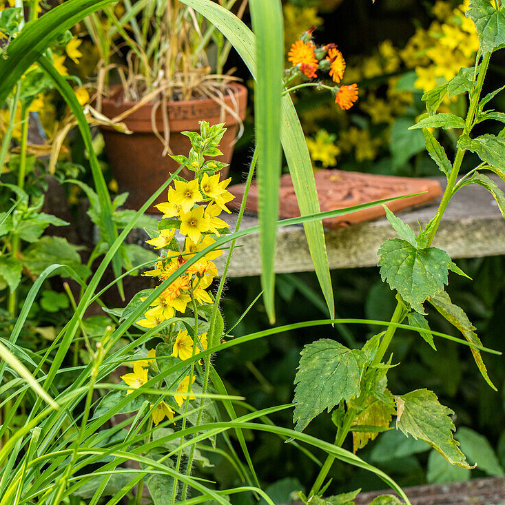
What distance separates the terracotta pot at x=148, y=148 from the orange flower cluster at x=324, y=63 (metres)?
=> About 0.370 metres.
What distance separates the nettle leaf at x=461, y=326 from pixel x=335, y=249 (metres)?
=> About 0.404 metres.
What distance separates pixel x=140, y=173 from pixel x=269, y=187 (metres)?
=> About 0.588 metres.
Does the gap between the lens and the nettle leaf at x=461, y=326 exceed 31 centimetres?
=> Yes.
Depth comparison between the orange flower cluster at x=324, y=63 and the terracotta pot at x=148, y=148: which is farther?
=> The terracotta pot.
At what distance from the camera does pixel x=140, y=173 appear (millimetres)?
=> About 1049 millimetres.
